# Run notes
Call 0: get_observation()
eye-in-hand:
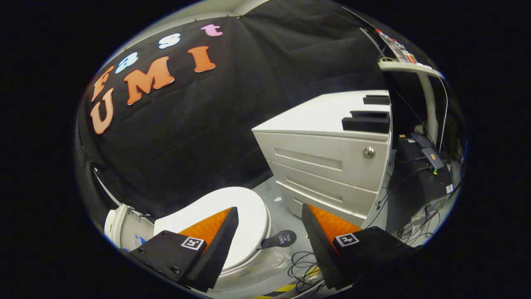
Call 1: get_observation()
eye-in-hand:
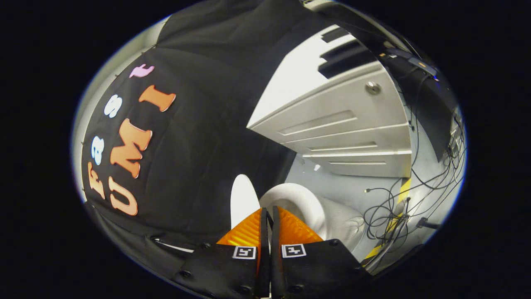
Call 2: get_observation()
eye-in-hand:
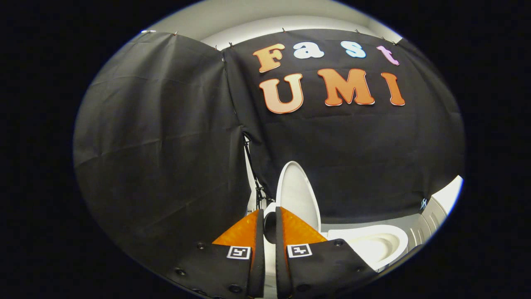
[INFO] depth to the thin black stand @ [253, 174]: 134.1 cm
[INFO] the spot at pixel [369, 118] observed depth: 75.3 cm
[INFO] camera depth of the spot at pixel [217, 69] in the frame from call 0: 77.6 cm
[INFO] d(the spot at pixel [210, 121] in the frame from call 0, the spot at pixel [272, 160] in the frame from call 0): 69.1 cm
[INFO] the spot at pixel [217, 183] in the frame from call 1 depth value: 96.7 cm
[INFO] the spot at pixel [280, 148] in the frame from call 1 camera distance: 125.7 cm
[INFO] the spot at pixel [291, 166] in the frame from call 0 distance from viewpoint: 41.1 cm
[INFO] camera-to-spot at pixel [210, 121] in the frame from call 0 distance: 90.8 cm
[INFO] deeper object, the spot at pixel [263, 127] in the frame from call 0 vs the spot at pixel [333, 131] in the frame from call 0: The spot at pixel [263, 127] in the frame from call 0
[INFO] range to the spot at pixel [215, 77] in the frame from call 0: 79.9 cm
